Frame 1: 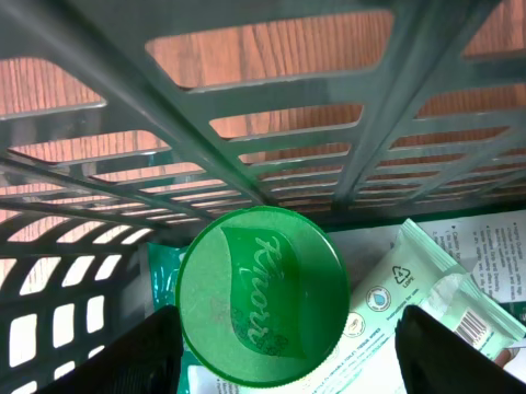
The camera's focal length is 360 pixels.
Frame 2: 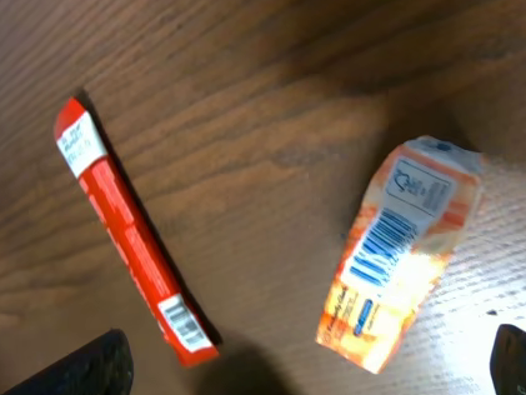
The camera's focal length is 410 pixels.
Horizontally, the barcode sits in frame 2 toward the right.
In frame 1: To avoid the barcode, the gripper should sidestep left.
